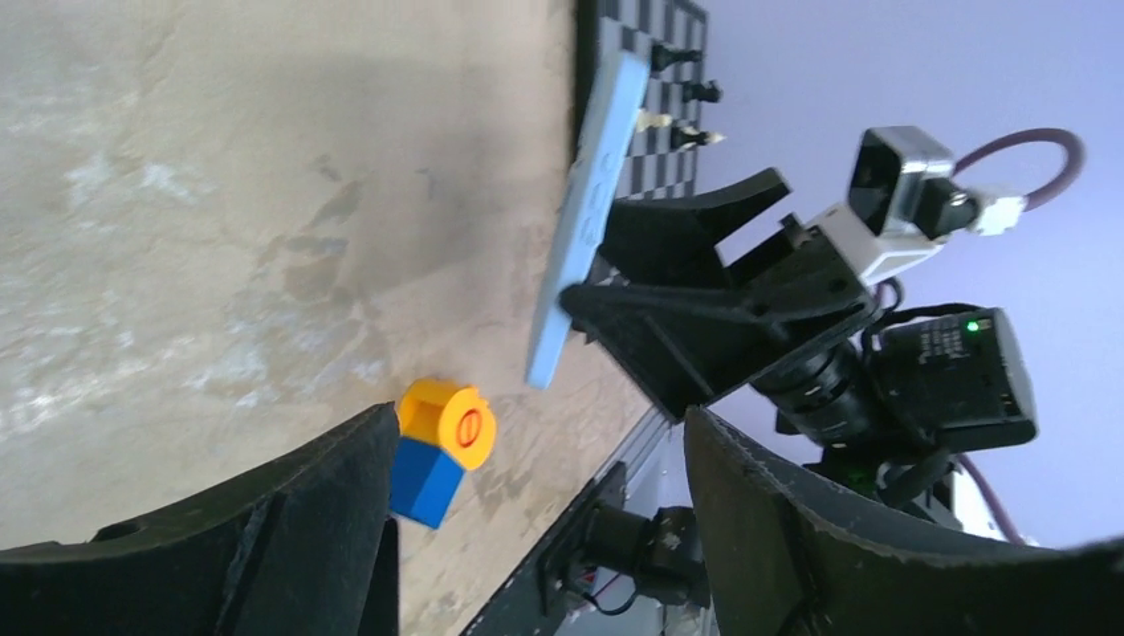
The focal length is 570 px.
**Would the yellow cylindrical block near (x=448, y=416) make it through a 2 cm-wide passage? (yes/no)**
No

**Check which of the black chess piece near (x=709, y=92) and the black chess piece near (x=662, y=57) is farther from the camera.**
The black chess piece near (x=709, y=92)

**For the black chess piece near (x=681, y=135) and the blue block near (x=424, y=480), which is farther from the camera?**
The black chess piece

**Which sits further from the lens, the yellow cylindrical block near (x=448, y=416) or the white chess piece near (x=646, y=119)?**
The white chess piece

